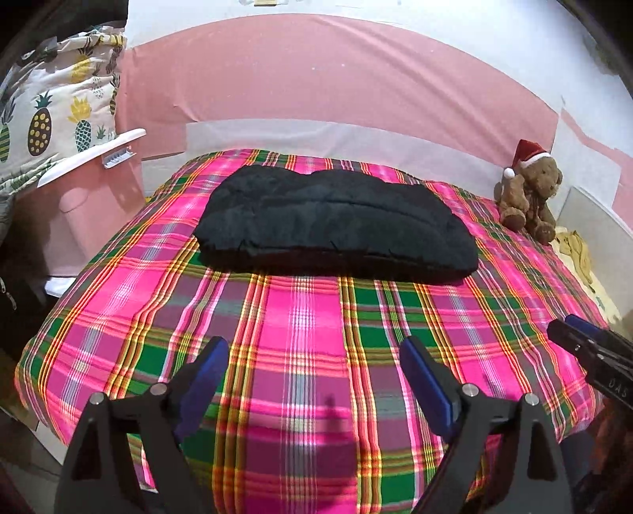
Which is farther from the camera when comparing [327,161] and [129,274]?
[327,161]

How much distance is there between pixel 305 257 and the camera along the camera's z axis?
341 millimetres

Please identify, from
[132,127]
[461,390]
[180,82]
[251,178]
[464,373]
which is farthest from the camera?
[132,127]

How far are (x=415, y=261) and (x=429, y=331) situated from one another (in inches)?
4.30

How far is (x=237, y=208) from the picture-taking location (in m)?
0.345

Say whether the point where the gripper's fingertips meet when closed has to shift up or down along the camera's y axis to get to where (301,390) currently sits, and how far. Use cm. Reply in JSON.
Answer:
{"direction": "down", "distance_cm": 8.6}

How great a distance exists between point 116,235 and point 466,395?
0.625 meters

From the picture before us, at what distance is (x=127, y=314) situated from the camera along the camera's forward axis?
248 millimetres

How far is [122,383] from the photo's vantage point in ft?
0.596

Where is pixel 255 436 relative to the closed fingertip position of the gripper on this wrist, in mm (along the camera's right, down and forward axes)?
(-52, 116, 49)

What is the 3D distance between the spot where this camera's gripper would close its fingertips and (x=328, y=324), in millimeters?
176

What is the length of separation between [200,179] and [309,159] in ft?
1.321

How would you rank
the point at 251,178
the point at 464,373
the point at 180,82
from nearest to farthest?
1. the point at 464,373
2. the point at 251,178
3. the point at 180,82

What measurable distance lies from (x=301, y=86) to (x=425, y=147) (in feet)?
1.733

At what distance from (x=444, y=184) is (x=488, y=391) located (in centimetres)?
87.2

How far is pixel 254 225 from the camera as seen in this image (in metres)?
0.326

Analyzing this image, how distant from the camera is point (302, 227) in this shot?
33.2cm

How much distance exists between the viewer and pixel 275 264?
0.341 meters

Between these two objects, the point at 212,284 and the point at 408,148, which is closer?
the point at 212,284

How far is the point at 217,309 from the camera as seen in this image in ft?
0.948

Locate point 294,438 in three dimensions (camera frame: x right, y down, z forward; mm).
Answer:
(-16, 154, 184)

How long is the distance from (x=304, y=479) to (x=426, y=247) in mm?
352

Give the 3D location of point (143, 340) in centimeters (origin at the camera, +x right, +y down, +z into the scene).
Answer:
(-20.1, 8.2, 22.7)

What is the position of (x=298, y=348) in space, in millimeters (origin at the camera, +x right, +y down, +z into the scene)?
(-16, 87, 266)

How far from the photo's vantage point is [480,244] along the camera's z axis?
0.547m

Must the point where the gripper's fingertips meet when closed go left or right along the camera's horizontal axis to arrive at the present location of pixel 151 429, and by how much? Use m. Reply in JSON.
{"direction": "left", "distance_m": 0.048}
